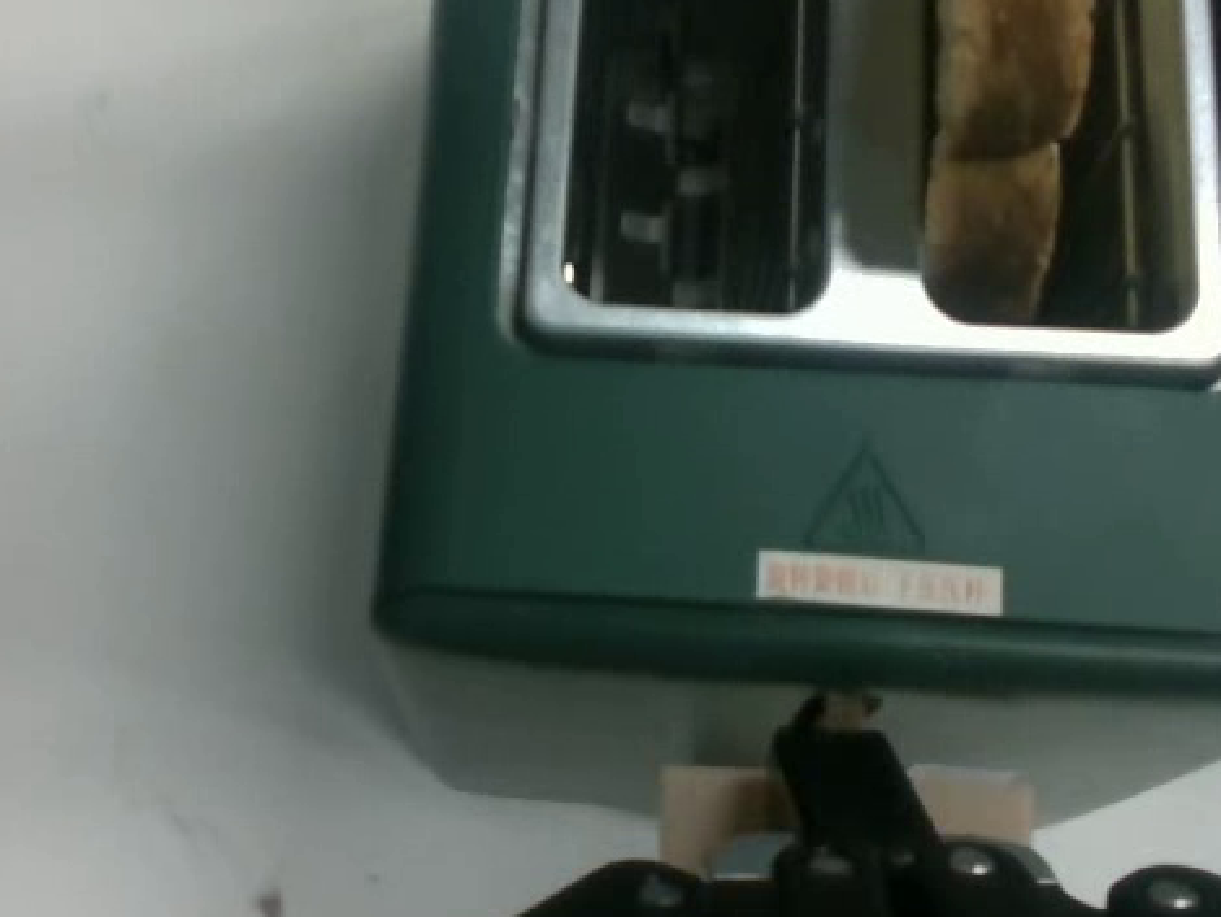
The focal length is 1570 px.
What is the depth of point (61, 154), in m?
0.405
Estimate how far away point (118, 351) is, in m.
0.389
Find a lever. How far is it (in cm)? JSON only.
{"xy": [707, 811], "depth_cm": 18.1}
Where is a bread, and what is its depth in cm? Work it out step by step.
Position in the image: (1011, 94)
Opposite edges: (940, 33), (1093, 36)
Apparent size = sqrt((1093 - 940)^2 + (36 - 33)^2) = 153 px
Real size: about 1.8 cm
Distance from the camera = focal length * real size / apparent size = 1570 * 1.8 / 153 = 18.5 cm
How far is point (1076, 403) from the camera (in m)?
0.201
